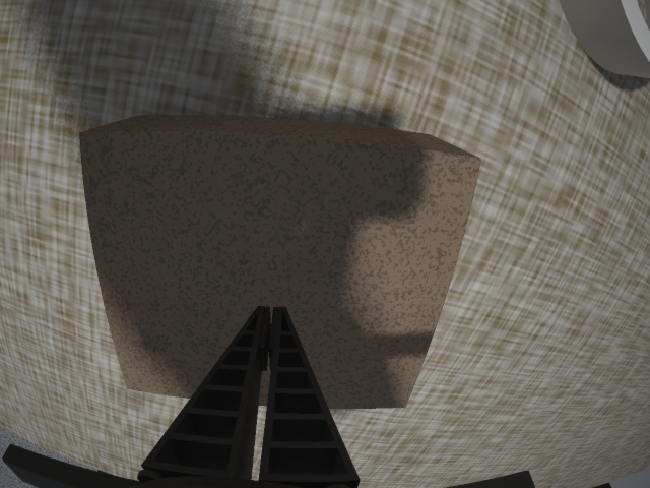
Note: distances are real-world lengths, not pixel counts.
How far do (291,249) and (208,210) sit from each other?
0.033 meters

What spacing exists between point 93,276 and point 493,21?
27.2 centimetres

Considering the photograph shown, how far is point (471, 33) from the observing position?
15.4 cm

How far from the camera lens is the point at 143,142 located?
11.1cm

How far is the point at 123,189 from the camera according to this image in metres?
0.117

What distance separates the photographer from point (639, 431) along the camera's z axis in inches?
15.08

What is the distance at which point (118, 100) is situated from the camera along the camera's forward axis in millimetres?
154

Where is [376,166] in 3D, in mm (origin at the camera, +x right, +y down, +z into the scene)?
(18, -26, 122)

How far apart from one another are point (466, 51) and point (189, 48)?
13.7cm

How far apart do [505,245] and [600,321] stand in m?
0.150

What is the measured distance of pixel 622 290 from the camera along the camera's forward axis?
0.238 m

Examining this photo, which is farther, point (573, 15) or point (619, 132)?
point (619, 132)

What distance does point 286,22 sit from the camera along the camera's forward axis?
0.486 ft

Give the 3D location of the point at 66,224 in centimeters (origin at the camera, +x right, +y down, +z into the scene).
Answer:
(-15.3, -1.2, 17.9)

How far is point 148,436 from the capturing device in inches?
10.46
